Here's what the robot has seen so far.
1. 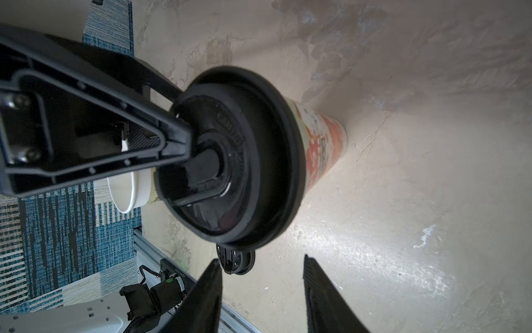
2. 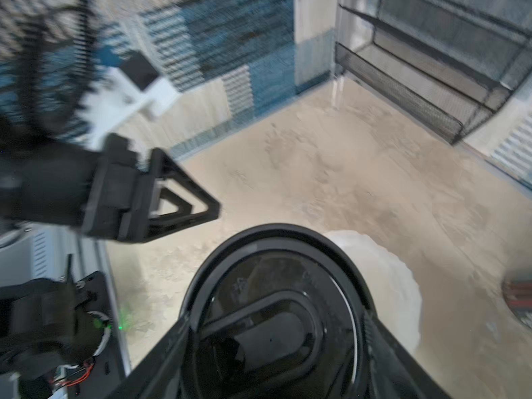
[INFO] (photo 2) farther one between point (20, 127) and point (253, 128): point (253, 128)
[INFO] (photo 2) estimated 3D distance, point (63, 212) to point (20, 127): 5.5 centimeters
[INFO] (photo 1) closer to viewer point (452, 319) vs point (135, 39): point (452, 319)
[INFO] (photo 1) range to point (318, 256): 25.5 centimeters
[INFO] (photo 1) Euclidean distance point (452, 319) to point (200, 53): 50.2 centimeters
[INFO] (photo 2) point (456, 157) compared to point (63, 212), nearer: point (63, 212)
